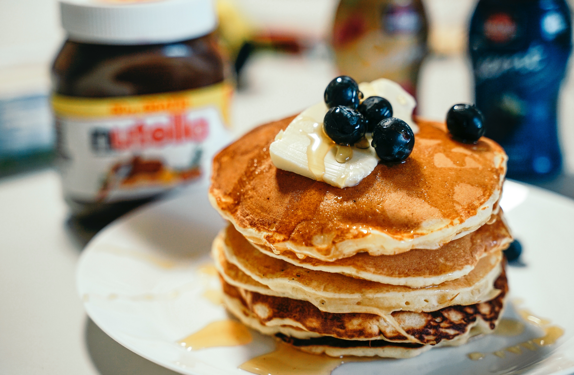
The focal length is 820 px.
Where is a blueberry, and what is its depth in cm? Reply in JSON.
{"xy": [392, 139], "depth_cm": 29.0}
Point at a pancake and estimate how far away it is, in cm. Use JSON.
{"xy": [365, 207], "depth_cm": 28.6}
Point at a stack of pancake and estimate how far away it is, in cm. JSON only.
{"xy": [363, 246], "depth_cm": 27.9}
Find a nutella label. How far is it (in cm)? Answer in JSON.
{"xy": [138, 142], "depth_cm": 40.0}
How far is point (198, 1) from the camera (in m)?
0.39
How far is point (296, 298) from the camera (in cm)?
30.3
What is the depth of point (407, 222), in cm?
28.1
